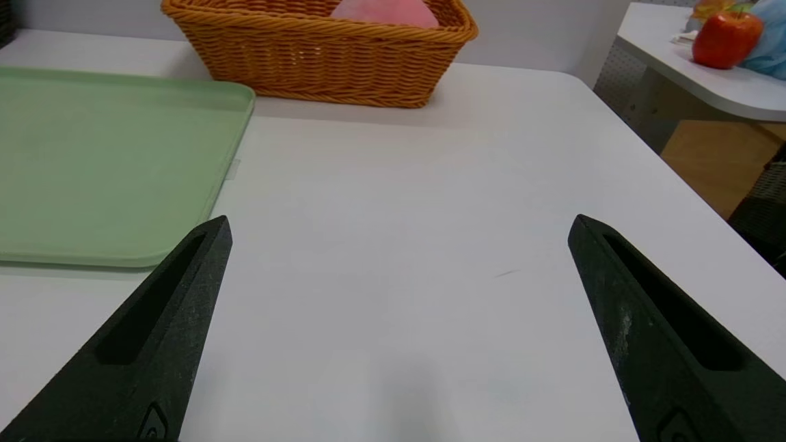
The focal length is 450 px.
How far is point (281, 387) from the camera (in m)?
0.21
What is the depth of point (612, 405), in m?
0.22
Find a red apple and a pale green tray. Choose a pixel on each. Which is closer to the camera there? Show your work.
Red apple: at (726, 37), depth ≈ 63.3 cm
Pale green tray: at (55, 156), depth ≈ 34.0 cm
Compare the depths: 34.0 < 63.3
Closer to the camera: pale green tray
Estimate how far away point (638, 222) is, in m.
0.34
